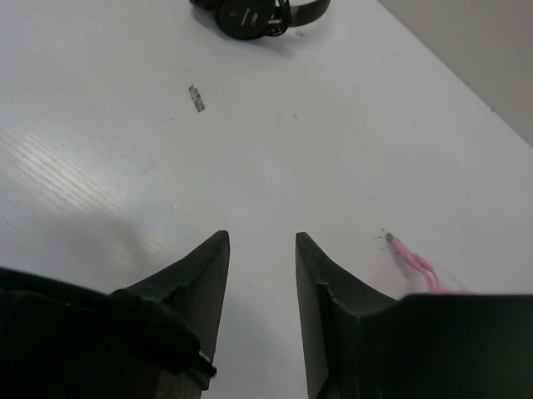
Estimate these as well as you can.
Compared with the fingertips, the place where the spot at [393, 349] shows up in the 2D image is lower.
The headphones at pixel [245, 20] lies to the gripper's left.
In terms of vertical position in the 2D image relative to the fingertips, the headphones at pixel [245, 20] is further up.
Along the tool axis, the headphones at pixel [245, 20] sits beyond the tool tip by 30 cm.
